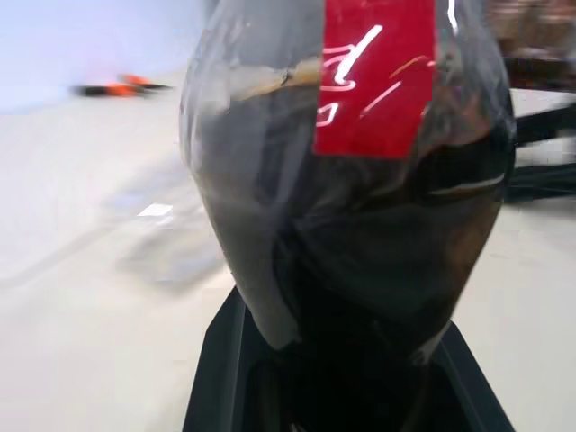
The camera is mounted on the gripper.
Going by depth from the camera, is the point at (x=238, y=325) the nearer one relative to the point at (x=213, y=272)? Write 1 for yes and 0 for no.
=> 1
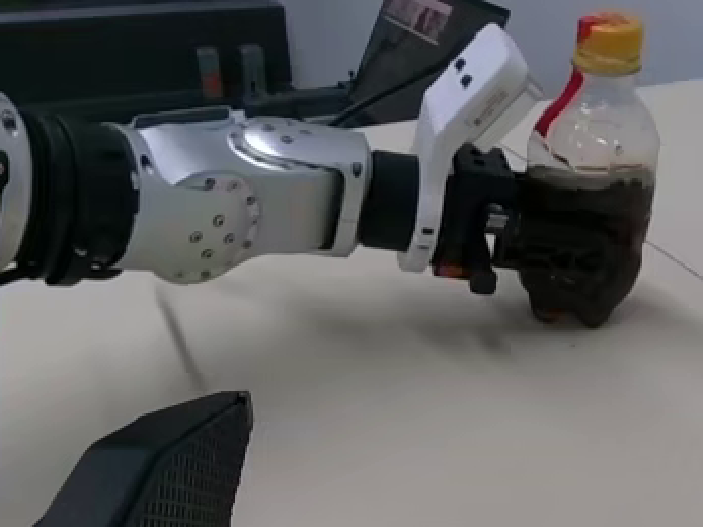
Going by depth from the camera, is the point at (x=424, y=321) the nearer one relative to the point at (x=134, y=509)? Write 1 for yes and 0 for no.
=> 0
